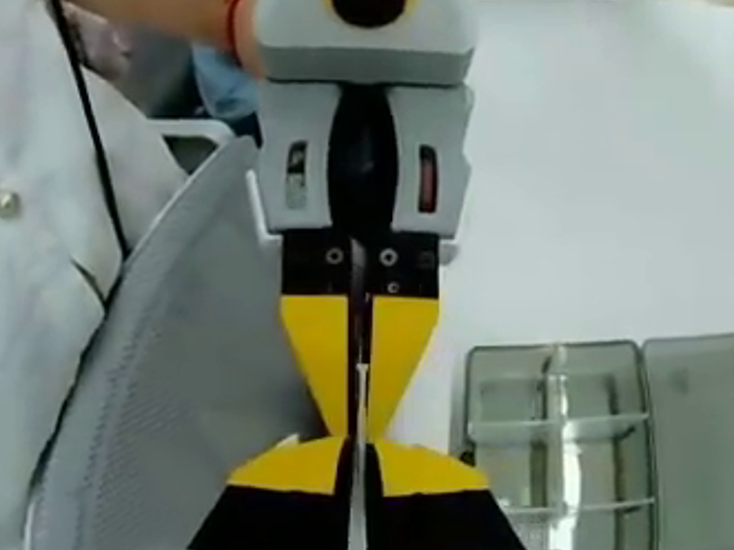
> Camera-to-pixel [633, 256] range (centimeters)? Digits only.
35.0
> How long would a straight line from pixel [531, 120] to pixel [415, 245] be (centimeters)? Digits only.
38.2
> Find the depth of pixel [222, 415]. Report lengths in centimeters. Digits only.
28.7
